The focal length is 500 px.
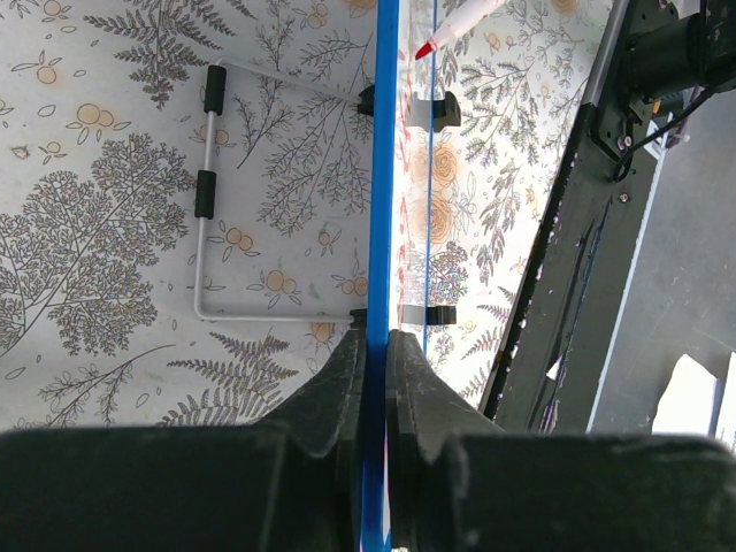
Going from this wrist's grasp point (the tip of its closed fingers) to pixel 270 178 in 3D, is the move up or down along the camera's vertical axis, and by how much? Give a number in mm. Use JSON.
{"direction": "up", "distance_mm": 80}

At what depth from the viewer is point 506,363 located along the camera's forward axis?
16.10 inches

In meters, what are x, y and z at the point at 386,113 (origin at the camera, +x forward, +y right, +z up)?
(0.132, 0.005, 0.043)

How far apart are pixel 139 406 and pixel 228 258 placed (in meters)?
0.095

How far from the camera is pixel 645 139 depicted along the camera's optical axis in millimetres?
474

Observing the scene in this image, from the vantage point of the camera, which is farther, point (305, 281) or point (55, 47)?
point (305, 281)

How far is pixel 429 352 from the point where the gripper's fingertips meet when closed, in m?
0.228

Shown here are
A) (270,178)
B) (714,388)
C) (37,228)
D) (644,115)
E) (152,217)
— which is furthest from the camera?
(714,388)

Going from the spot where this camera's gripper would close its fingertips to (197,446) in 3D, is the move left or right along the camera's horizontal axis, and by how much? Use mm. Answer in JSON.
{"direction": "left", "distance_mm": 16}

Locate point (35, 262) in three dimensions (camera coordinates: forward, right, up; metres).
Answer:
(0.250, -0.164, 0.006)

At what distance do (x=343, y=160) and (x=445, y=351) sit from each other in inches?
6.34

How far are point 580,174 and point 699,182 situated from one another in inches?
8.65

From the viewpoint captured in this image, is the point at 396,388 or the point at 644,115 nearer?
the point at 396,388

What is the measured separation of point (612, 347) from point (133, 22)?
471 mm

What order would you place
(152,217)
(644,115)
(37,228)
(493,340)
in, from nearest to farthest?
(37,228)
(152,217)
(493,340)
(644,115)

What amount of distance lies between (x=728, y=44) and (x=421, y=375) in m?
0.442

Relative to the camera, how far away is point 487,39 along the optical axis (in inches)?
15.60

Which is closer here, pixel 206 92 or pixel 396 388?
pixel 396 388

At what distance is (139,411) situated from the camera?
0.895 feet

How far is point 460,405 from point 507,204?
347mm

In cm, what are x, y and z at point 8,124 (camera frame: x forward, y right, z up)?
(24.5, -17.3, 7.3)

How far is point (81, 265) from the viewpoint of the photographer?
259 mm

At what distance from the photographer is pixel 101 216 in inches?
10.39

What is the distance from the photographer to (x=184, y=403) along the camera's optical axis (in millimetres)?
284

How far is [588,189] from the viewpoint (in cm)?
45.7

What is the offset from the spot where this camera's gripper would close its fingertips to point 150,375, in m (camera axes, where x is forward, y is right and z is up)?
(0.126, -0.124, -0.034)

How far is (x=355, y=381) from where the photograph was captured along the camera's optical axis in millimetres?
100
